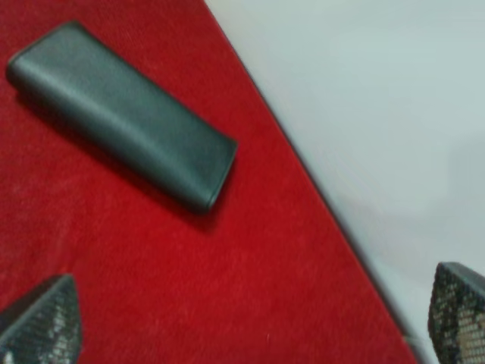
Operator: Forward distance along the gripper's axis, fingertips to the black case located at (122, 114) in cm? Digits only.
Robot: 24.2
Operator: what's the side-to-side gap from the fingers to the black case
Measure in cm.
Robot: left by 9.3
